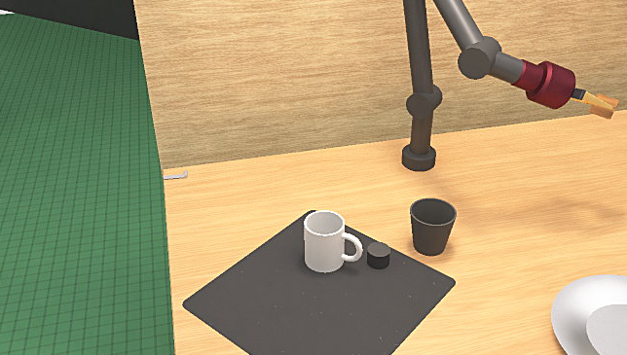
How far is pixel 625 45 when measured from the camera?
1633 mm

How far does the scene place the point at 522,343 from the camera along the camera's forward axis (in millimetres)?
953

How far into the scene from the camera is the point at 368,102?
60.83 inches

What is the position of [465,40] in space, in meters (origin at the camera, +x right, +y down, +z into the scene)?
(0.253, -0.228, 1.036)

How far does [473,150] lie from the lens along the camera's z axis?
1.42 m

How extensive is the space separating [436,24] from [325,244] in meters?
0.69

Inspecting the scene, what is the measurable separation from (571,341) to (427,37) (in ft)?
2.00

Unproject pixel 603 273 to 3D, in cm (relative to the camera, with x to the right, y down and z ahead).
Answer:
(49.8, 16.6, 107.9)

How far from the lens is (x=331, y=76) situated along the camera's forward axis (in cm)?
148.1

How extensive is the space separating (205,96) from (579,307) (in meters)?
0.89

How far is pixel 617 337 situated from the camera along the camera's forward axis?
95.7 cm

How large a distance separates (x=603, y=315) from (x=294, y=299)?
1.612 feet

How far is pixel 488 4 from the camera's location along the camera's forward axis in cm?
147.4

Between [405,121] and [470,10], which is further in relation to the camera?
[405,121]

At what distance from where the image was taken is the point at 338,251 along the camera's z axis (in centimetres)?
107.0
